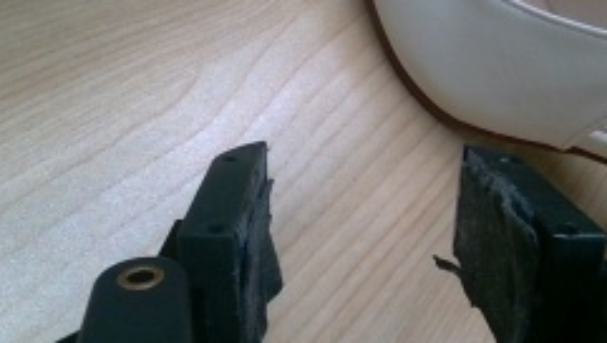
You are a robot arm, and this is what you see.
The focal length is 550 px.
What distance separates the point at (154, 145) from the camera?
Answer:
Approximately 13.9 centimeters.
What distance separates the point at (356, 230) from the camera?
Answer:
Approximately 15.0 centimeters.
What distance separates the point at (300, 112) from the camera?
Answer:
Approximately 15.9 centimeters.
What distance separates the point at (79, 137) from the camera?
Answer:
Approximately 13.2 centimeters.
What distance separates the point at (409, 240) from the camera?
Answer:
Approximately 15.4 centimeters.
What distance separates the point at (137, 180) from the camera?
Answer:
Approximately 13.3 centimeters.
